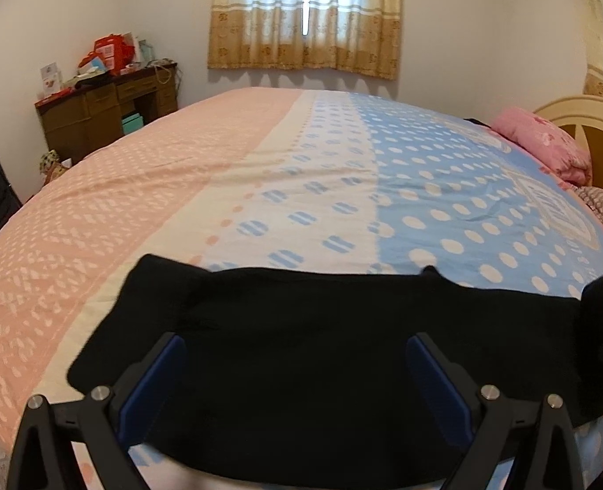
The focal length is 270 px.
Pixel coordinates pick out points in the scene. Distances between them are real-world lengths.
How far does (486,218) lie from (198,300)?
390mm

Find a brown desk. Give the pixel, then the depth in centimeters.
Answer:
(108, 104), 120.4 centimeters

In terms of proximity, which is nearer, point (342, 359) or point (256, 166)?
point (342, 359)

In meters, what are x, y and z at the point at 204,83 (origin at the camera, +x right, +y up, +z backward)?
(-0.824, 1.420, -1.941)

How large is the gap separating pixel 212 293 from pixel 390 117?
84.7cm

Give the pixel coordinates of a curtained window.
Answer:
(306,16)

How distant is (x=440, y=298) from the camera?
0.20 meters

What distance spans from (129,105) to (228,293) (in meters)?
2.14

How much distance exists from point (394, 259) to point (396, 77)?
2.15m

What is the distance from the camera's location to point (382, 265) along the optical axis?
23.8 centimetres

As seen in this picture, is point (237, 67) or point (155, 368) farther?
point (237, 67)

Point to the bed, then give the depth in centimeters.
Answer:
(280, 170), 37.2 centimeters

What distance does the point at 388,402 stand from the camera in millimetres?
135

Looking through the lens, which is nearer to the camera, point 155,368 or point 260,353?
point 155,368

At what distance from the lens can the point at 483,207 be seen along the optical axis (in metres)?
0.36

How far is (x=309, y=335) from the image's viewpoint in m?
0.17

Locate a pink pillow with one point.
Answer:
(544,144)

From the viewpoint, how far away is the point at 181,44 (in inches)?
66.96

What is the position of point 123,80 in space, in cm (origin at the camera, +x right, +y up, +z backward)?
(-118.4, 113.9, -128.2)

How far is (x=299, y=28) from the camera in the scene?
5.207 feet

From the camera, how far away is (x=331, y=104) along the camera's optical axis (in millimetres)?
859
